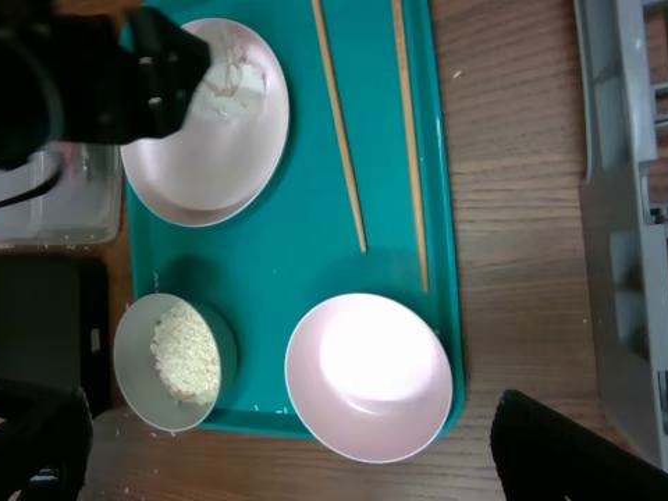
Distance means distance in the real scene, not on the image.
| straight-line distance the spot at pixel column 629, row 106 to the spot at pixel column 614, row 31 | 4 centimetres |
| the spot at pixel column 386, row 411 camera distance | 36 centimetres |
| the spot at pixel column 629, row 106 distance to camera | 22 centimetres |
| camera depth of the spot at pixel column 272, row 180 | 39 centimetres |
